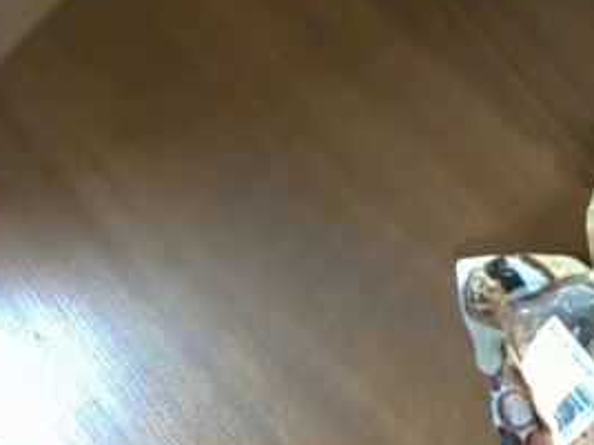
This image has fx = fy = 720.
Input: Report the depth value at the point at (424, 114). (in centimeters) Format: JSON
Output: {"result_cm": 42.9}
Input: What depth does the camera see the point at (475, 291) at? (in centimeters) Format: JSON
Output: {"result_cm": 39.1}
Input: distance from the point at (493, 131) to the point at (475, 291)? (in centimeters) Format: JSON
Output: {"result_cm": 9.6}
Input: Which is nearer to us in this shot, the point at (513, 23) or the point at (107, 52)? Format: JSON
Output: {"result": "point at (513, 23)"}
Input: How far is the point at (490, 153) from where the picture was taken? (in centimeters) Format: JSON
Output: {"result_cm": 41.0}
